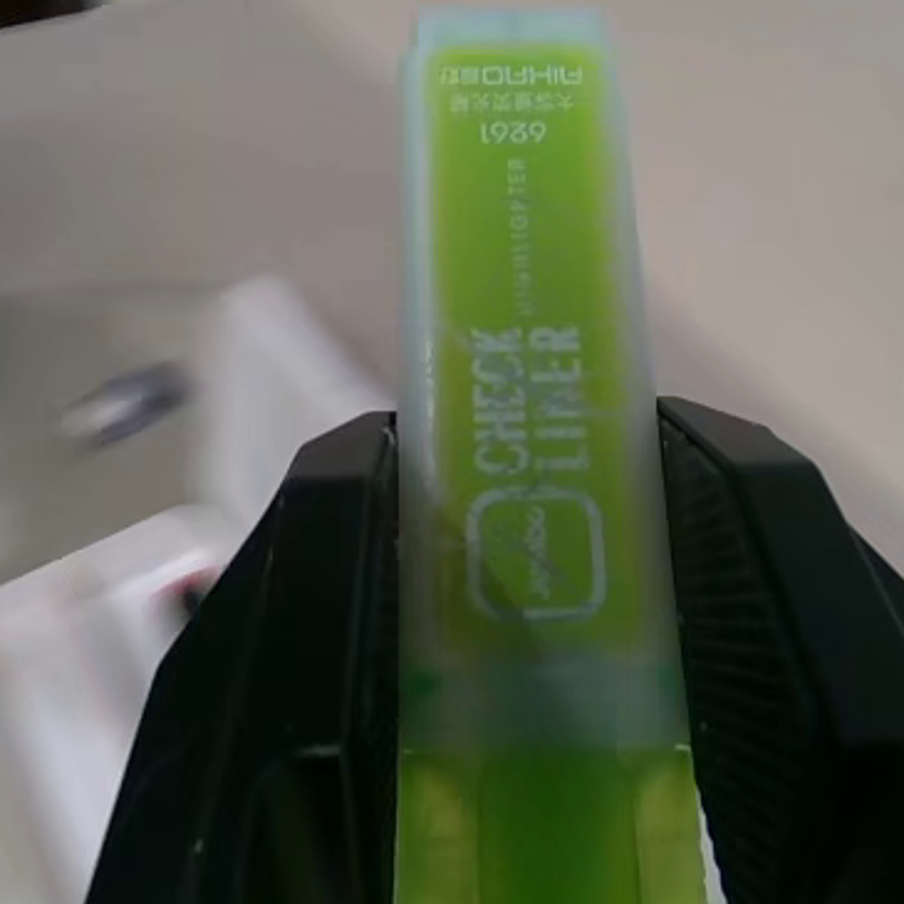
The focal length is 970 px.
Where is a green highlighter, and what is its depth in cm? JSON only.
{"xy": [548, 808], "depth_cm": 7.9}
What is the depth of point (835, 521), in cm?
7.0
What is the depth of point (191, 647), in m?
0.065
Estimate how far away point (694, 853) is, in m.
0.079
